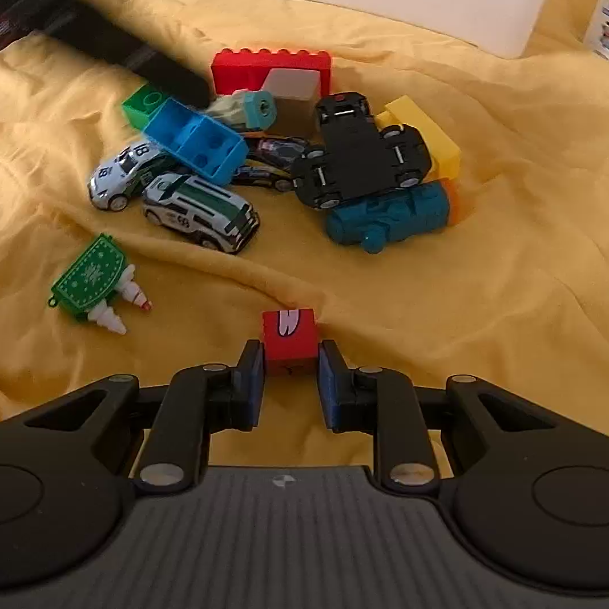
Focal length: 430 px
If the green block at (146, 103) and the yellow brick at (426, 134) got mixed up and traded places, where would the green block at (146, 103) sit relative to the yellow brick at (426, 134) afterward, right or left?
right
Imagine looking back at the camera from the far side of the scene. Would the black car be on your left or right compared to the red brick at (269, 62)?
left
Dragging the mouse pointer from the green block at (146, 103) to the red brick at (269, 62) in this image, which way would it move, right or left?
right
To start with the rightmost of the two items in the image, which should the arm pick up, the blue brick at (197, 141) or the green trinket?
the blue brick
